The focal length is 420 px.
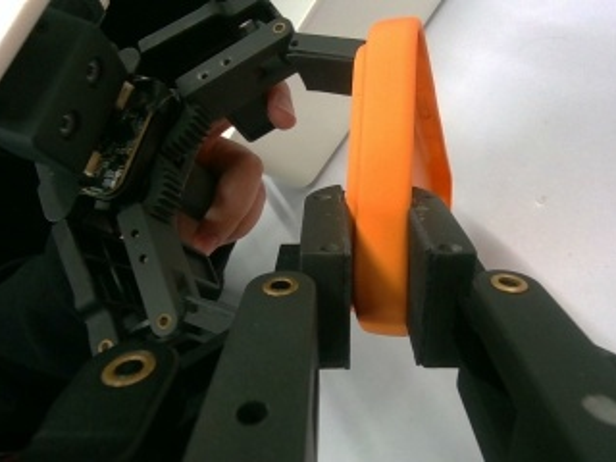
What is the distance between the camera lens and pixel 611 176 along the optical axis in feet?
0.66

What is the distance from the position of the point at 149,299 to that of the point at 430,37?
0.986ft

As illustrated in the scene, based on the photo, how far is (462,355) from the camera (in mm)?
77

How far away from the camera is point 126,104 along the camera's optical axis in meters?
0.16

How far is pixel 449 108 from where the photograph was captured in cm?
29.2

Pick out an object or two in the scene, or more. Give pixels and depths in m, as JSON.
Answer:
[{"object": "case", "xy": [395, 116], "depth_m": 0.093}]

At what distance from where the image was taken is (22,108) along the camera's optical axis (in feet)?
0.43

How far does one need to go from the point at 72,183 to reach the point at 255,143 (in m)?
0.18

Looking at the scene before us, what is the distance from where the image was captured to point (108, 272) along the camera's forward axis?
0.16 m

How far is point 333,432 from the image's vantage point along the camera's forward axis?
0.910 feet

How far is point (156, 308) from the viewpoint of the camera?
13.8cm

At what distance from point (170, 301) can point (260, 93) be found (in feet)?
0.29

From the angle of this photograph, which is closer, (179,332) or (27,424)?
(179,332)

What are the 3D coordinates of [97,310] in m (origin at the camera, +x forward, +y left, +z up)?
(0.148, 0.072, -0.027)

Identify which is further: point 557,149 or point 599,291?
point 557,149

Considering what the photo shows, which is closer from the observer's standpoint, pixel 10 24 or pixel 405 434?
pixel 10 24

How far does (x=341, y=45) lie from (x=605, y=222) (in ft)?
0.51

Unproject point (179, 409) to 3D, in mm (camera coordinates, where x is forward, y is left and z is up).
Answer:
(63, 19, -26)
